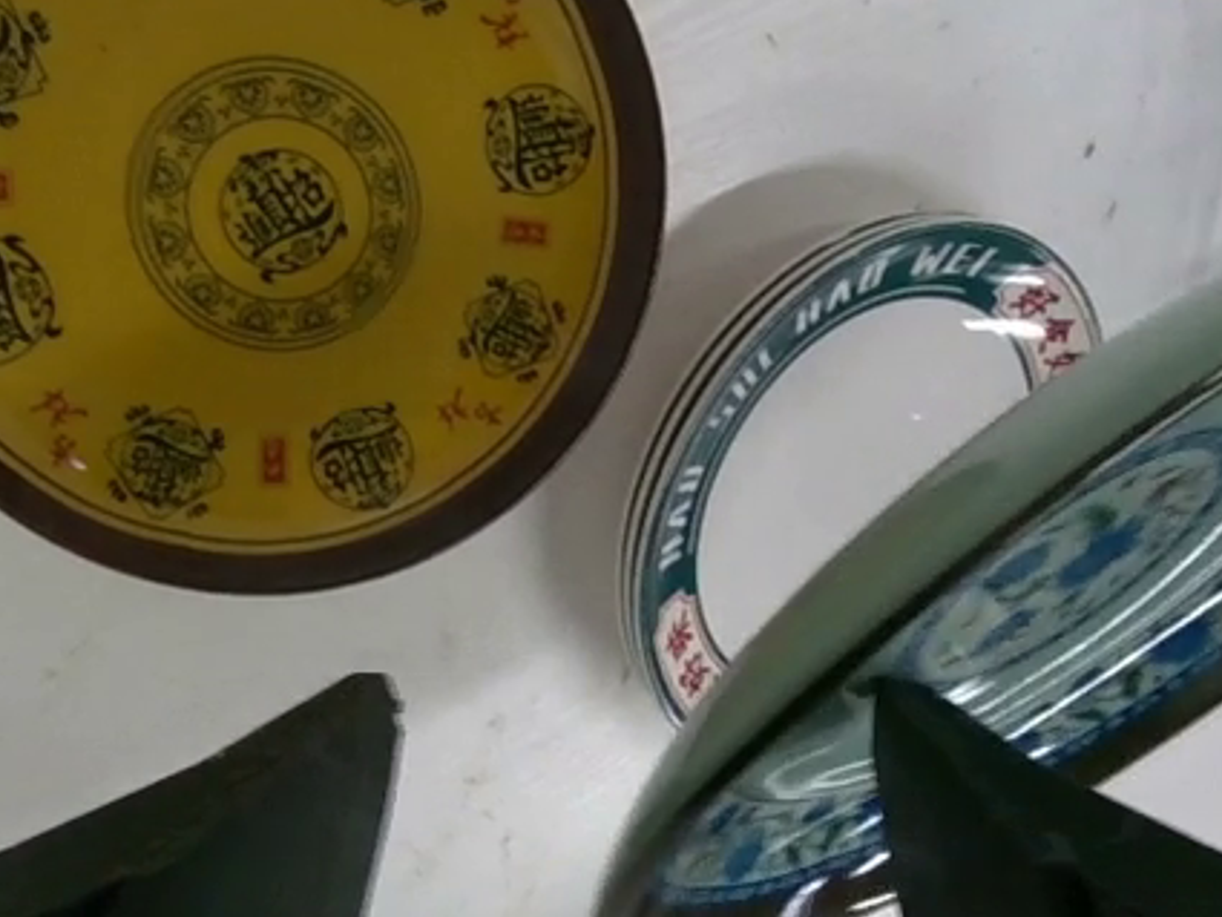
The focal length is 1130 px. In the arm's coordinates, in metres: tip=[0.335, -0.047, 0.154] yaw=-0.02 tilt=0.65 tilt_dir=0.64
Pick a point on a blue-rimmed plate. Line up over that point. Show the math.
Blue-rimmed plate: at (907, 337)
Going straight down, the gripper lands at: (351, 418)
Gap right in the image ~ 0.164 m
Gap up in the image ~ -0.013 m (measured in the arm's xy plane; from this camera angle, the point appears above the landing spot)
Image right, in the arm's axes = (cos(yaw), sin(yaw)) = (cos(-0.02), sin(-0.02)) = (1.000, -0.020)
Image up, in the arm's axes = (-sin(yaw), cos(yaw)) = (0.020, 1.000)
Move = gap right * image right + gap up * image up = 0.164 * (1.000, -0.020) + (-0.013) * (0.020, 1.000) = (0.164, -0.016) m
Goal = tip + move = (0.335, -0.047) + (0.164, -0.016) = (0.499, -0.063) m
Distance to move = sqrt(0.164**2 + (-0.016)**2) = 0.165 m
Lined up before the move (within 0.02 m)? 0.165 >= 0.02, so no
